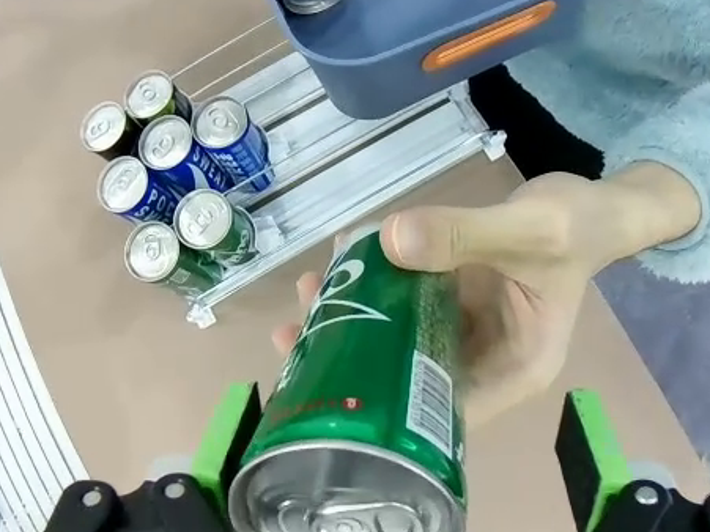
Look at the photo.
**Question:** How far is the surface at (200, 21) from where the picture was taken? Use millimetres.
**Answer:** 658

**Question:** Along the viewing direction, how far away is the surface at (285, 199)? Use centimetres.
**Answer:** 60.4

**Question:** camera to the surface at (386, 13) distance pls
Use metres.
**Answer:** 0.351

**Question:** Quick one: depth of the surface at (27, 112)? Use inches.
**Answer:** 26.1

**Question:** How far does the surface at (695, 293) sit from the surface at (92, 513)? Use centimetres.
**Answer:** 170.9

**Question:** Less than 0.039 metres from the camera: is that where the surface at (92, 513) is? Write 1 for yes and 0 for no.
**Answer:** 0

